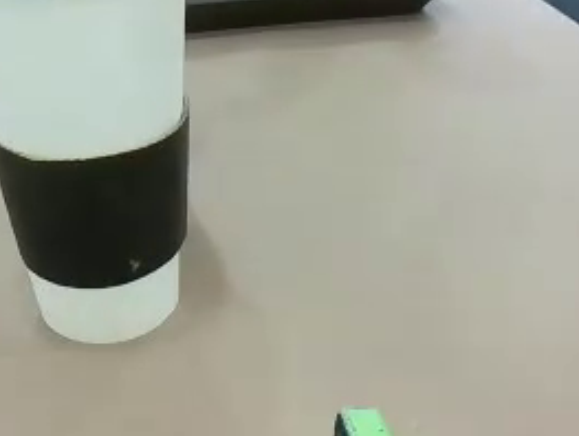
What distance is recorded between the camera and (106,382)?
294 mm

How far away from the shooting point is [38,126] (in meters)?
0.248

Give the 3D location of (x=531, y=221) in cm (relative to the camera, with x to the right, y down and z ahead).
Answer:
(12.3, 0.2, 39.2)

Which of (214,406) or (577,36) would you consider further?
(577,36)

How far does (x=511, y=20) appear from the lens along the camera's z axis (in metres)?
0.629

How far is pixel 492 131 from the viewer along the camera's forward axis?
0.469 metres

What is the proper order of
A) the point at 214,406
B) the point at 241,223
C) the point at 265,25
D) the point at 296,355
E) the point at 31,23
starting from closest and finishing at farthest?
the point at 31,23, the point at 214,406, the point at 296,355, the point at 241,223, the point at 265,25

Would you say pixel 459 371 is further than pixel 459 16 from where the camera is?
No

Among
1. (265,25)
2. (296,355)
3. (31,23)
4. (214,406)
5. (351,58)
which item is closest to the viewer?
(31,23)

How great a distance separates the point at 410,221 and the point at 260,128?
0.120 meters

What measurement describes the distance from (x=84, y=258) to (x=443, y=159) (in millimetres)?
230

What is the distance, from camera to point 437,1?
2.165 feet

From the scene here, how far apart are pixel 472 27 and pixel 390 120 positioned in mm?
182

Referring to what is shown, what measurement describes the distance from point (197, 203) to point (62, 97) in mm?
161

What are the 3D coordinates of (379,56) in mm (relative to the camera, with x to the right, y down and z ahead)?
(65, -114, 556)

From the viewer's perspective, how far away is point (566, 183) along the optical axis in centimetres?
42.3

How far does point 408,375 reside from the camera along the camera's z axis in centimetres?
30.3

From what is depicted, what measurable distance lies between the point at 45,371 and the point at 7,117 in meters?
0.104

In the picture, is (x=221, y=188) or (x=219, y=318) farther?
(x=221, y=188)

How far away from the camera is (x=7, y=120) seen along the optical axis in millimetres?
250

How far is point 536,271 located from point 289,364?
129 millimetres

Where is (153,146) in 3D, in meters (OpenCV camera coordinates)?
(-0.046, -0.024, 0.268)

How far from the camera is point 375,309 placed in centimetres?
33.5
